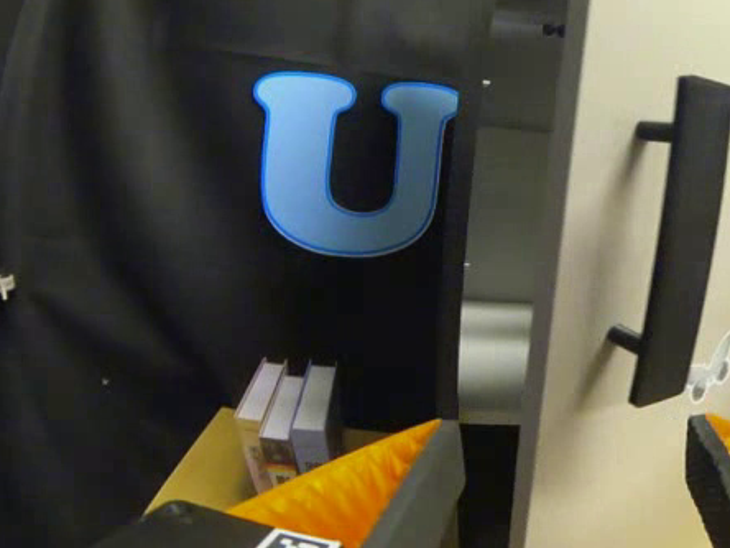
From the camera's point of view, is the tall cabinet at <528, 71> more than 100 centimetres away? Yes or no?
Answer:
No.
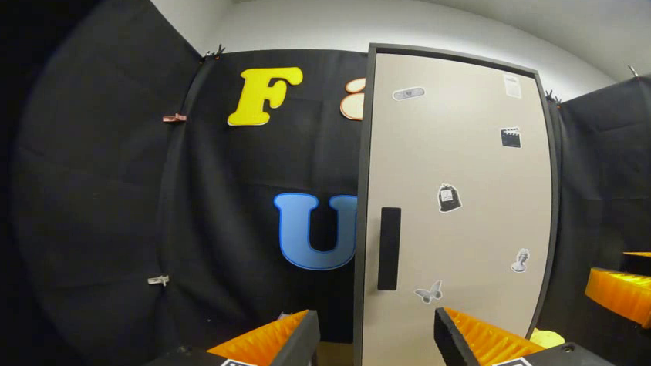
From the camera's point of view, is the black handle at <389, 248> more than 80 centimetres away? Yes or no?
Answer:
No.
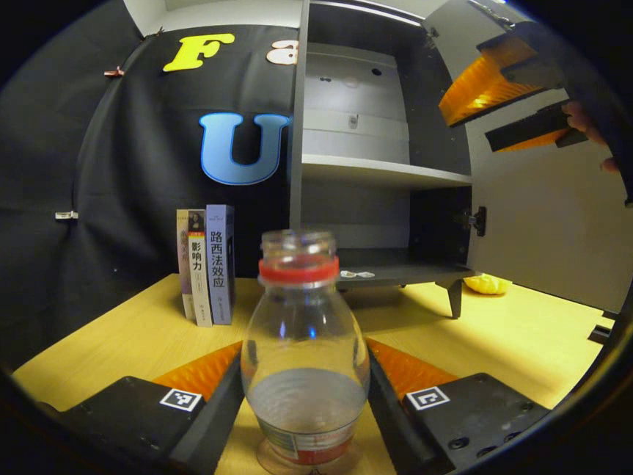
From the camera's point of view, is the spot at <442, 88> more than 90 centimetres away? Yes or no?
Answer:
No.
